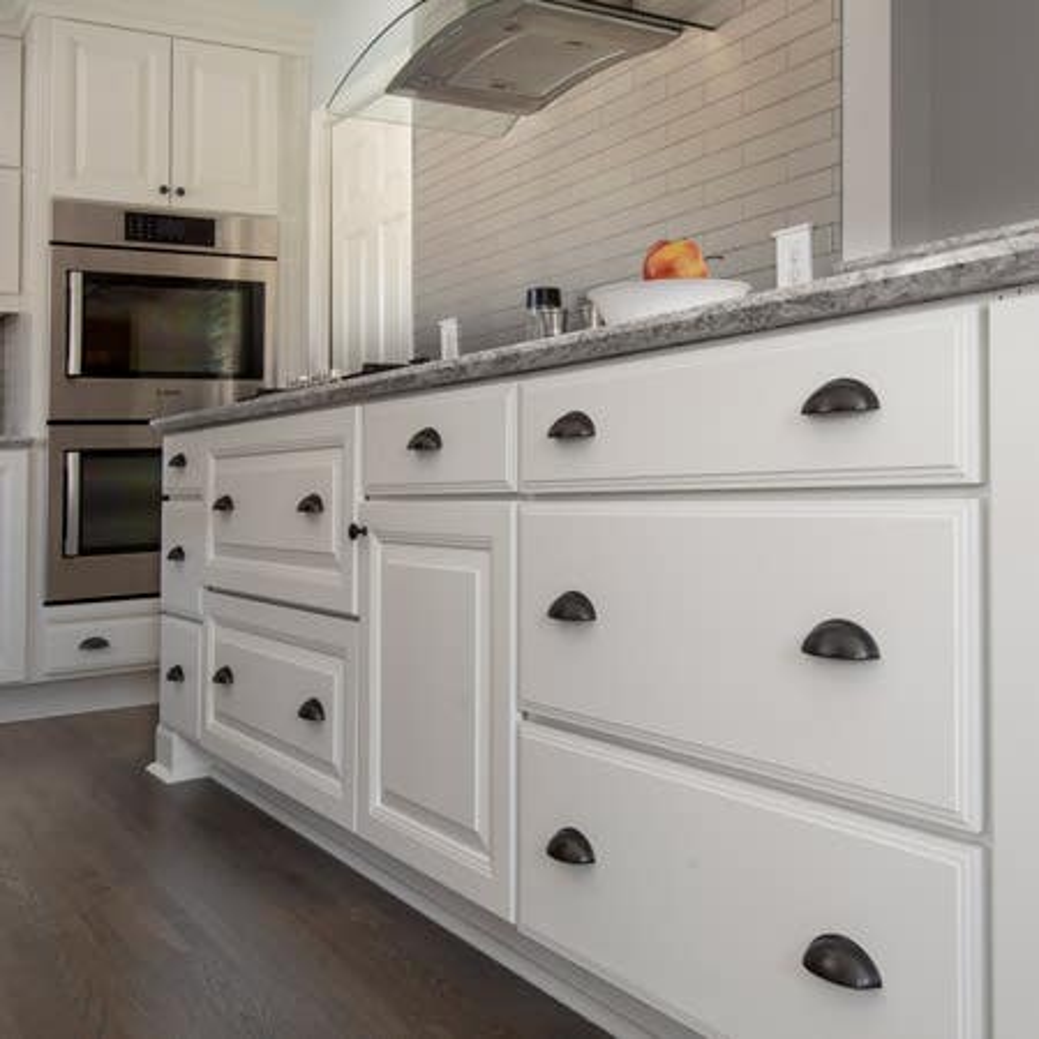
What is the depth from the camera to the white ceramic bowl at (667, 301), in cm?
168.9
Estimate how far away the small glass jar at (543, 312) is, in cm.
240.4
